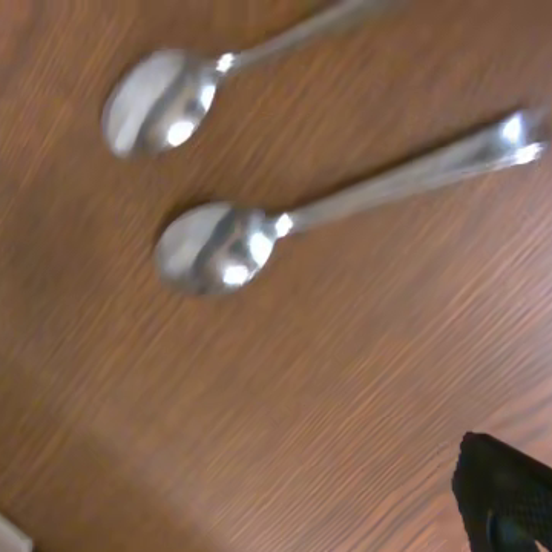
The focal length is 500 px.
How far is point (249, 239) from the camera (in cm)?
24.3
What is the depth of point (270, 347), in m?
0.25
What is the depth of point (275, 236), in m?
0.24
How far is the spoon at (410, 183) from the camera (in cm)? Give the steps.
Actual size ≈ 18.7 cm
Endpoints: (157, 268), (548, 137)
Apparent size = √((548 - 157)² + (268 - 137)²) = 412 px
Distance = focal length × actual size / apparent size = 500 × 18.7 / 412 = 22.7 cm
